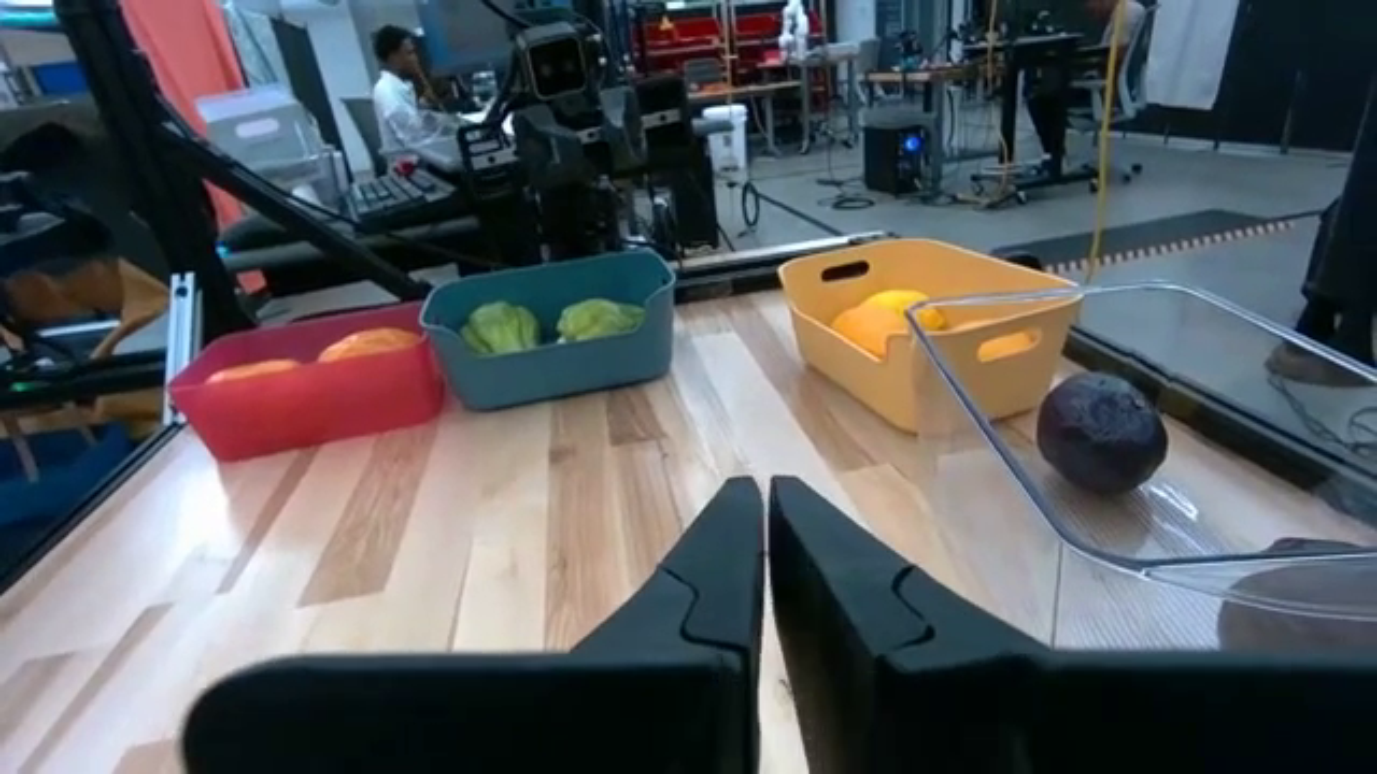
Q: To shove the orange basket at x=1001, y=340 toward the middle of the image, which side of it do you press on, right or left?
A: right
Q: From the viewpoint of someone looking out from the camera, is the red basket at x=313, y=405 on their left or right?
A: left
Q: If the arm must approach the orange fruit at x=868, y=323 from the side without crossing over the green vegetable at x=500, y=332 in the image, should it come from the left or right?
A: right
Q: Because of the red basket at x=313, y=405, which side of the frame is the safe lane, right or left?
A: right
